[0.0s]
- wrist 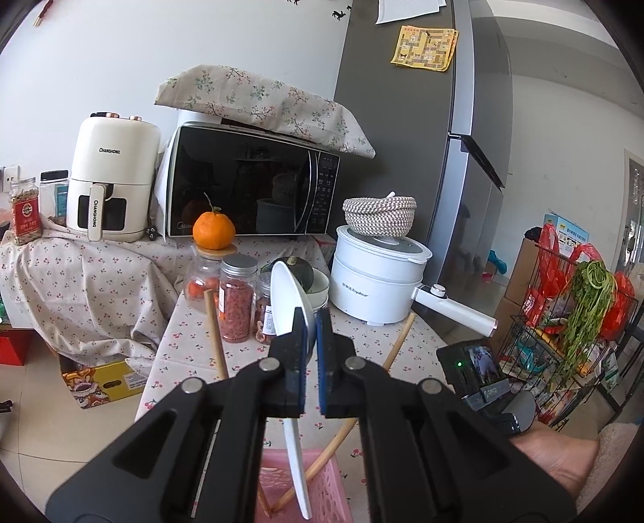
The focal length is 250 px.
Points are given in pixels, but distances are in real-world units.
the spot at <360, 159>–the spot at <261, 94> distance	18.5 inches
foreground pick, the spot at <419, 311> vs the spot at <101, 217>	the spot at <101, 217>
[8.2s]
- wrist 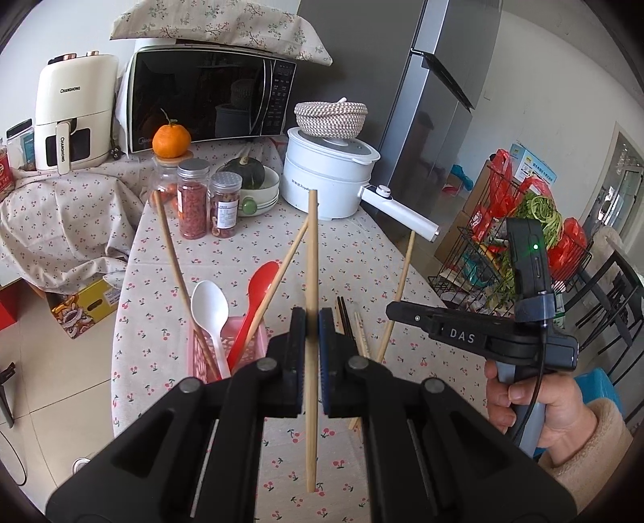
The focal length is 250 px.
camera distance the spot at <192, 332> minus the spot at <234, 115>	-13.9 inches
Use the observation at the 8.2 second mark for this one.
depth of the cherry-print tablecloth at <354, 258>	20.5 inches
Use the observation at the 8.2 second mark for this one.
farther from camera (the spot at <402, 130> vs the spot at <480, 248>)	the spot at <402, 130>
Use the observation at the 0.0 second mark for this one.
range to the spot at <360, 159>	32.7 inches
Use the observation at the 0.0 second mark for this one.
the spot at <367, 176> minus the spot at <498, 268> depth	-48.1 inches
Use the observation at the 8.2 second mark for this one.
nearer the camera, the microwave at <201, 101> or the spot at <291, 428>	the spot at <291, 428>
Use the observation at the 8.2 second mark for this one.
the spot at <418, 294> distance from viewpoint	18.5 inches
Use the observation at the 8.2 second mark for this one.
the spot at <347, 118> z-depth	18.9 inches
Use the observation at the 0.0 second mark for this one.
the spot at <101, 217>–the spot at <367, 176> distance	31.1 inches
